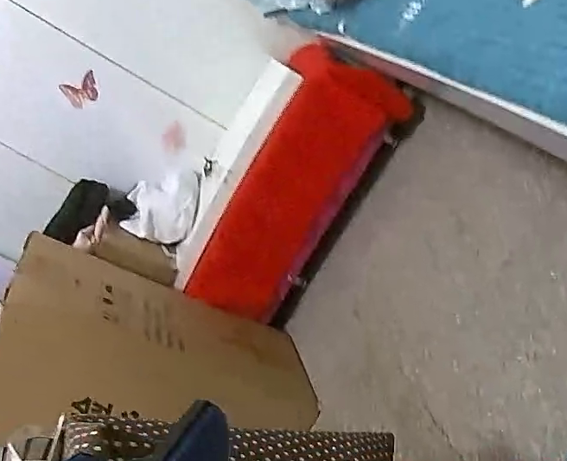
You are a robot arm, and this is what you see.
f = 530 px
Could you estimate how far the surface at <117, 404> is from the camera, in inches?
47.2 in
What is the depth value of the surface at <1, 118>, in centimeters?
153.5 cm
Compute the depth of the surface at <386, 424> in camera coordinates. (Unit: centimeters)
109.1 cm
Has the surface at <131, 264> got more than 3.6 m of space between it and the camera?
nope
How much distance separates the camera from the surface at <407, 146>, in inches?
57.4 in
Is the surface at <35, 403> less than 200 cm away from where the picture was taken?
yep
